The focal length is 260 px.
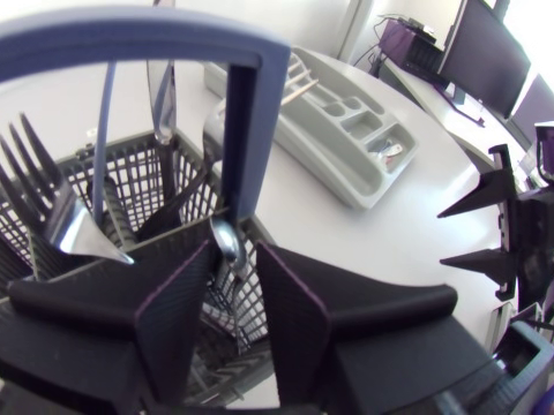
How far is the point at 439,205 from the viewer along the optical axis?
1.342 ft

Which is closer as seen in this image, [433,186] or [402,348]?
[402,348]

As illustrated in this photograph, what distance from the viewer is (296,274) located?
0.223ft

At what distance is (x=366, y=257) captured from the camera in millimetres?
292

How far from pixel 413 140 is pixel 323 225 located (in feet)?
1.011

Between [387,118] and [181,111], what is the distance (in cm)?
37.1

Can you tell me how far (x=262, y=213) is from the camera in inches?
11.15

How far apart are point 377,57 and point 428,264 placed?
3.936 feet

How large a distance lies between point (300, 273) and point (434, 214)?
41.4 centimetres

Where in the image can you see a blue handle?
[245, 127]

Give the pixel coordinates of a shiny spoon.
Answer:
(225, 240)

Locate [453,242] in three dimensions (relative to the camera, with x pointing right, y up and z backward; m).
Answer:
(0.297, -0.063, -0.364)

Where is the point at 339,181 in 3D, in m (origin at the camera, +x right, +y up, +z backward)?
(0.075, 0.029, -0.301)

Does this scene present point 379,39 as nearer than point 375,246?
No

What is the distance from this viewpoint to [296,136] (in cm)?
31.5

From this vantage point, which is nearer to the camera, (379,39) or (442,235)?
(442,235)

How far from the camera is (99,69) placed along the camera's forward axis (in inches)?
14.52

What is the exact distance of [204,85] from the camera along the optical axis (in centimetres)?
41.1

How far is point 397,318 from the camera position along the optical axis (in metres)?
0.043
